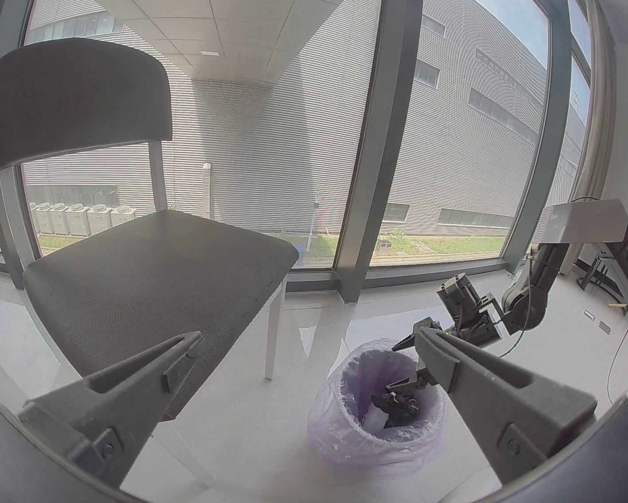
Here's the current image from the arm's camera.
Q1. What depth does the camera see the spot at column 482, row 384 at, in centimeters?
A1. ~5.1cm

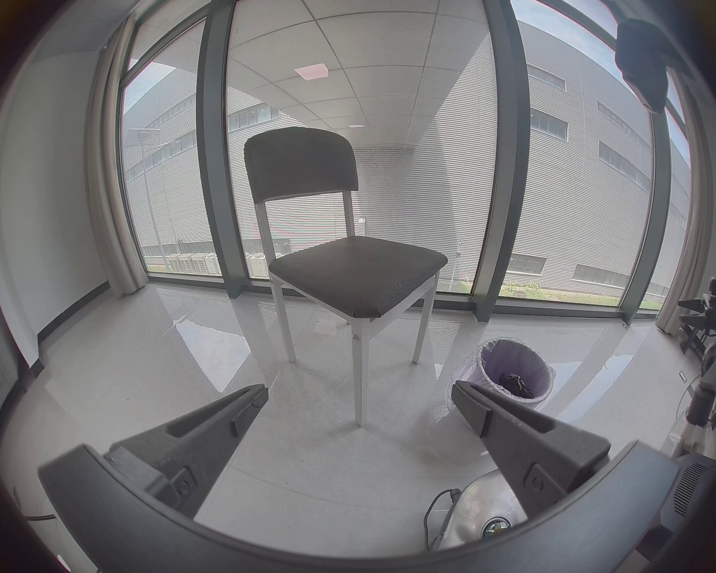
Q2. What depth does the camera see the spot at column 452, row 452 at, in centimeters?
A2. ~43.4cm

